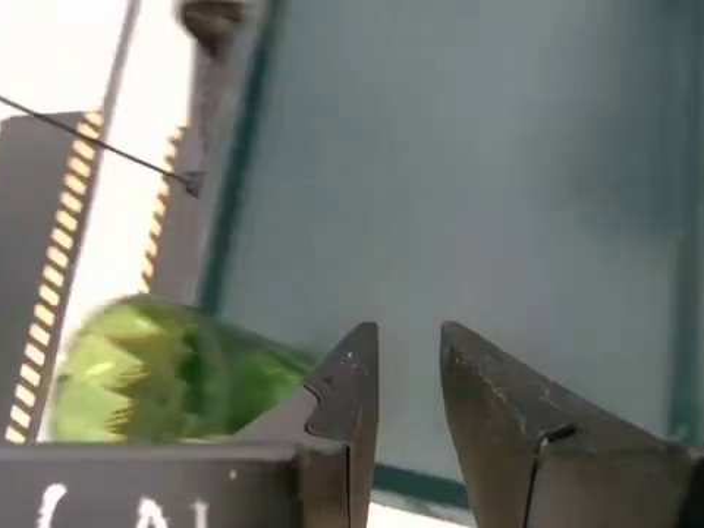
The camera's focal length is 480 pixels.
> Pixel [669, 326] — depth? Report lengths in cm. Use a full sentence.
The picture puts pixel [669, 326] at a depth of 27.7 cm.
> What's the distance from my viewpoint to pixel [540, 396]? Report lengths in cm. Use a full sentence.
The estimated depth of pixel [540, 396] from the camera is 6.9 cm.
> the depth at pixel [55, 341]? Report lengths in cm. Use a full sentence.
Pixel [55, 341] has a depth from the camera of 44.4 cm.
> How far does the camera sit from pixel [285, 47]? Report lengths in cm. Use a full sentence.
From the lens, pixel [285, 47] is about 42.6 cm away.
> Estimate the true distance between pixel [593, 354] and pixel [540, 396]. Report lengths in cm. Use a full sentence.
The direct distance between pixel [593, 354] and pixel [540, 396] works out to 25.4 cm.
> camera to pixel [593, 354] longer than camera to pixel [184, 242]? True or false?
False.
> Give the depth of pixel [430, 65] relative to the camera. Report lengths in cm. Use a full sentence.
Looking through the camera, pixel [430, 65] is about 37.4 cm away.
